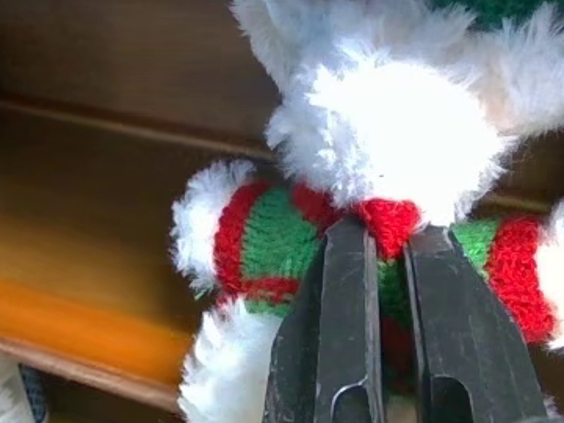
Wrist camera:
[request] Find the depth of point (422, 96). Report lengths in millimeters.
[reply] 104 mm
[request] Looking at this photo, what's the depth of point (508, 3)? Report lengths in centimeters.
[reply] 11.0 cm
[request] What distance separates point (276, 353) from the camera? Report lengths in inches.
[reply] 3.2 in
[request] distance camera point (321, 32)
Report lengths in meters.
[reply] 0.113 m
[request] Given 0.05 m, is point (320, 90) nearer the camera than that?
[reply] No
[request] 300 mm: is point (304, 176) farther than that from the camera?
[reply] No
